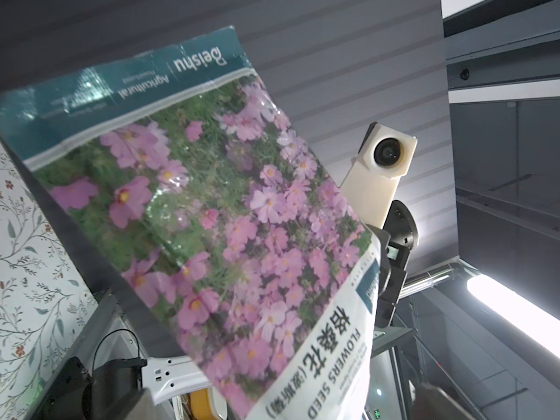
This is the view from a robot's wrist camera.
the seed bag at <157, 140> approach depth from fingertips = 5.5 cm
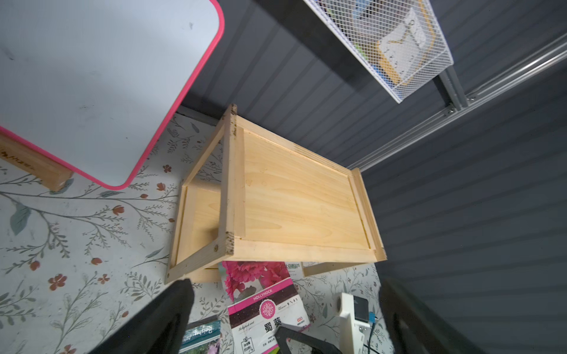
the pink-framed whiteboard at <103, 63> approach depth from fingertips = 20.2 cm
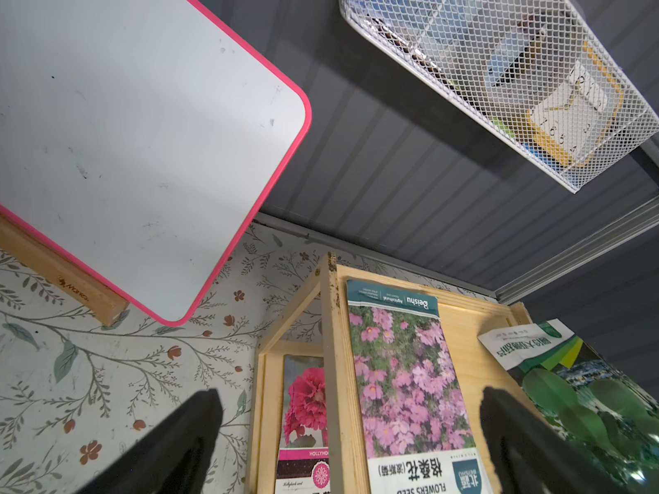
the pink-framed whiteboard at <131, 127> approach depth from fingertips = 22.4 cm
